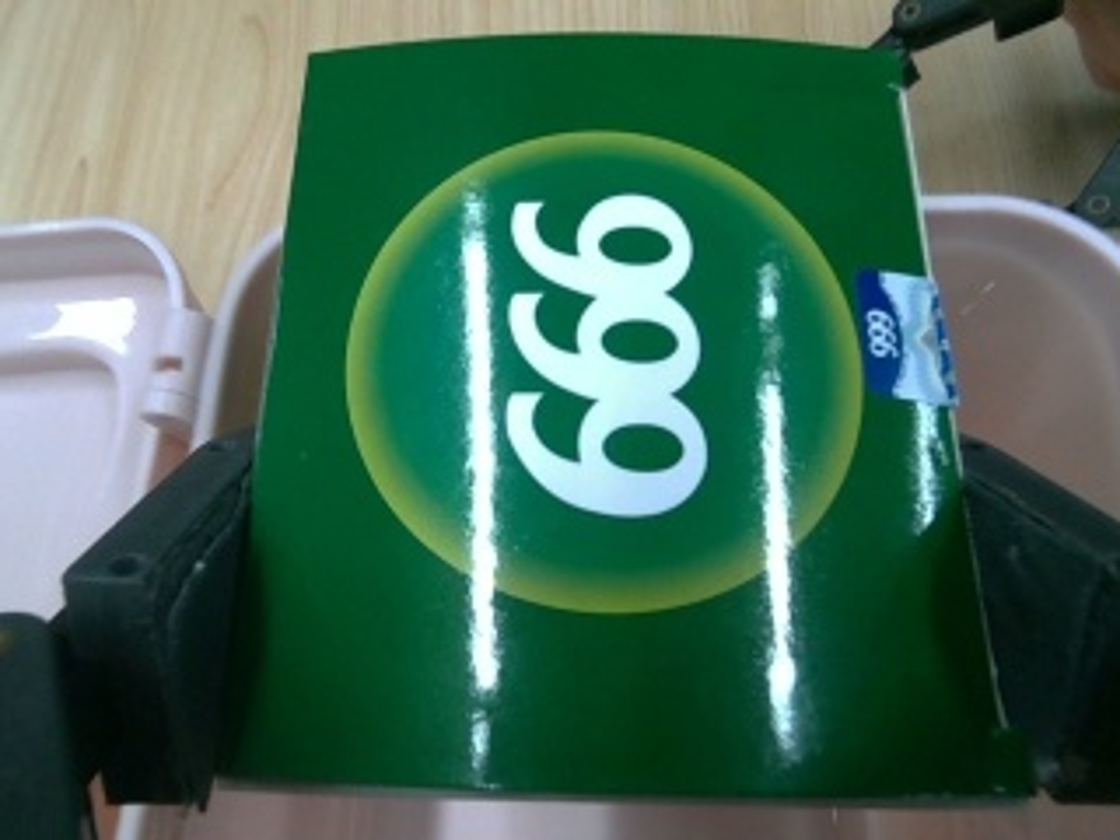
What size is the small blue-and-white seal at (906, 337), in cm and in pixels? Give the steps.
True span ≈ 1.3 cm
Edges: (899, 274), (913, 400)
Apparent span = √((913 - 899)² + (400 - 274)²) = 127 px
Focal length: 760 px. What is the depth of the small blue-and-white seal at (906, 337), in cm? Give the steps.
Distance from the camera = focal length · true span / apparent span = 760 · 1.3 / 127 = 7.8 cm
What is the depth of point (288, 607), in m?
0.069
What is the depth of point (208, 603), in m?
0.065
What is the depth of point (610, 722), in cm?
6.3
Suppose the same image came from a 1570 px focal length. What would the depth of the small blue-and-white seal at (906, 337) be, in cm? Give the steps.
Distance from the camera = focal length · true span / apparent span = 1570 · 1.3 / 127 = 16.1 cm
